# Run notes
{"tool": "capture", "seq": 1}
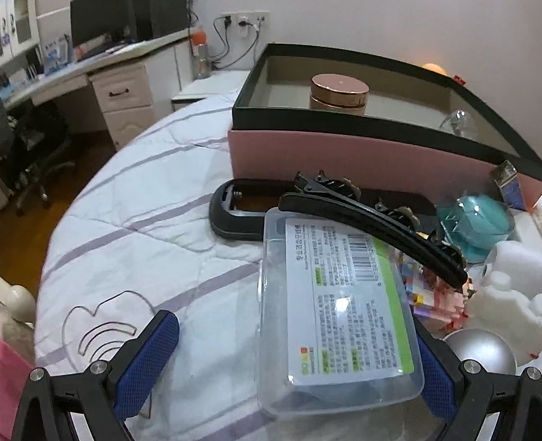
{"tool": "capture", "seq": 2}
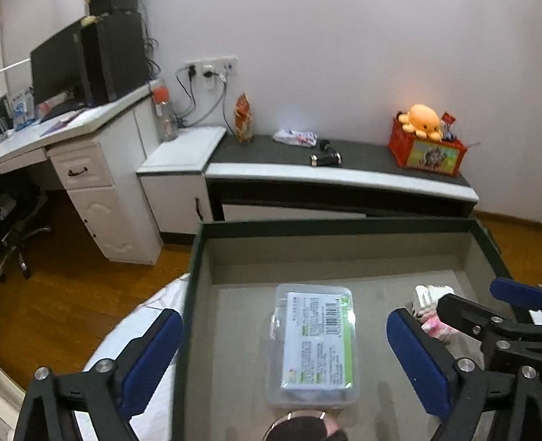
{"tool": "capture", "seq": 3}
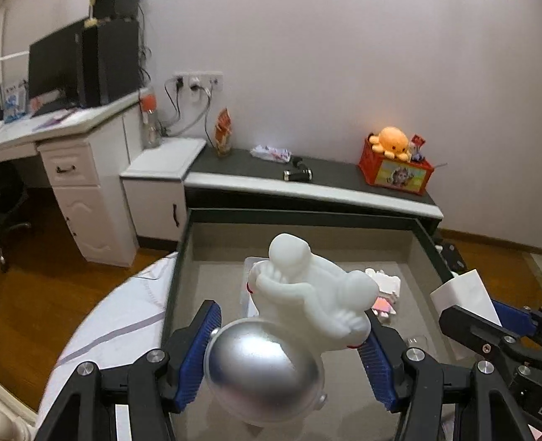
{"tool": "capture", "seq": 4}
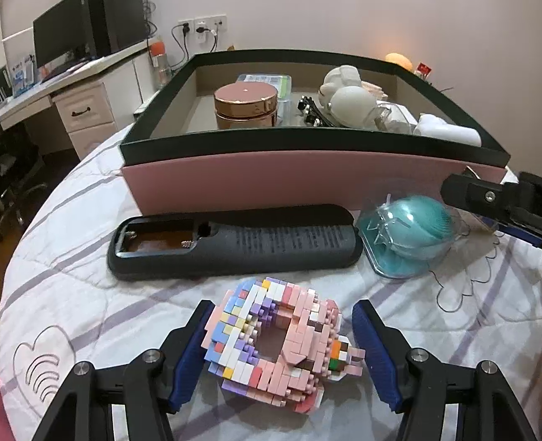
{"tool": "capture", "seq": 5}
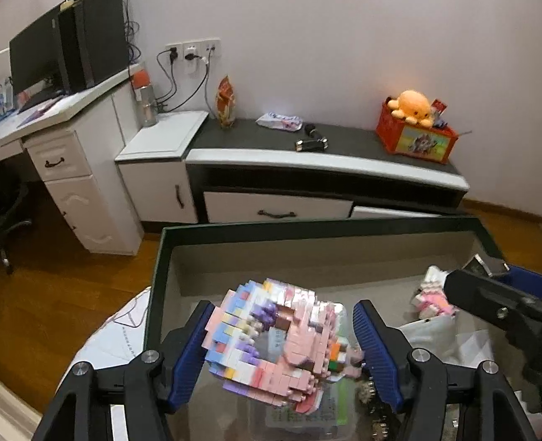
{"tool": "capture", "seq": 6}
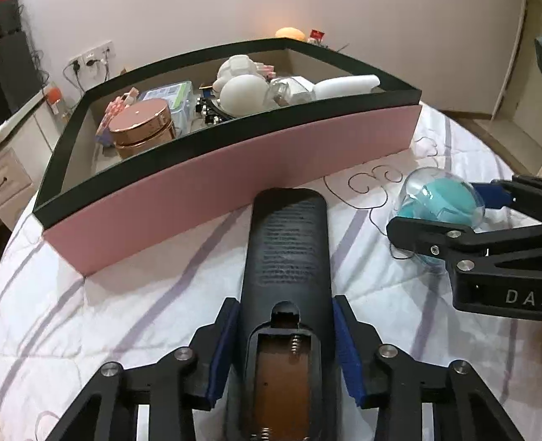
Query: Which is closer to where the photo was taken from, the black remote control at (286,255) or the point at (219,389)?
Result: The point at (219,389)
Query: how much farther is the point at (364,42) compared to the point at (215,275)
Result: 110.8 cm
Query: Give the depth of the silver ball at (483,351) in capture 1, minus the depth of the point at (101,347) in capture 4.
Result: -3.5 cm
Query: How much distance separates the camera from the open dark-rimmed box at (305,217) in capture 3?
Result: 28.5 cm
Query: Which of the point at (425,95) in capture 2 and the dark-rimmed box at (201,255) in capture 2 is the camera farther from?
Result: The point at (425,95) in capture 2
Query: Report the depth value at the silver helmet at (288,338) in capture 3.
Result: 8.8 cm
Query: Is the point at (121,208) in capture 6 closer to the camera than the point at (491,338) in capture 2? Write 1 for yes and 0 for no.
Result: 0
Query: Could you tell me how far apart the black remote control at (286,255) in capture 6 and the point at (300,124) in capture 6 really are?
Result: 7.6 cm
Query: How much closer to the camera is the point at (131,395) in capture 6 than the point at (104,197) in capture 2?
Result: 79.4 cm
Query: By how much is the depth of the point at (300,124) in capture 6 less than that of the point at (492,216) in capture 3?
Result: 129.4 cm
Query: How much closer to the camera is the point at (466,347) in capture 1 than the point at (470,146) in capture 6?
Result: 14.8 cm
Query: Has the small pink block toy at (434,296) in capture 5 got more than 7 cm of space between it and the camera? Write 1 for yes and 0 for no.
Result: 1
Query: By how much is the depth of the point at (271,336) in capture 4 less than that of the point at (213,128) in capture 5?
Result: 95.0 cm
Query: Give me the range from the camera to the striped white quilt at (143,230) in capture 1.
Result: 14.7 cm
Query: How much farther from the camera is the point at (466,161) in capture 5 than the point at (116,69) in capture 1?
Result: 42.4 cm
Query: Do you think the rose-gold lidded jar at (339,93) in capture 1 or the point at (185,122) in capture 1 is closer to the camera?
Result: The rose-gold lidded jar at (339,93) in capture 1
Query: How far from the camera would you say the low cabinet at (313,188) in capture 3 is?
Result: 104.6 cm
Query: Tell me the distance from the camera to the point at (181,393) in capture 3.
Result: 6.3 cm
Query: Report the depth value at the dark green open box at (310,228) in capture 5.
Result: 18.0 cm
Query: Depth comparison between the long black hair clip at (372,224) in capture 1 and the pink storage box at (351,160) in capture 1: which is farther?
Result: The pink storage box
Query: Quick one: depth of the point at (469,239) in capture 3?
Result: 157.6 cm
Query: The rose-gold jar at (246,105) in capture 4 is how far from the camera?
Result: 15.7 cm
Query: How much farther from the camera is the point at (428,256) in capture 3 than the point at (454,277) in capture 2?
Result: 4.4 cm
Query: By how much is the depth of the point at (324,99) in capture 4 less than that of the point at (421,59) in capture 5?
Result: 61.2 cm
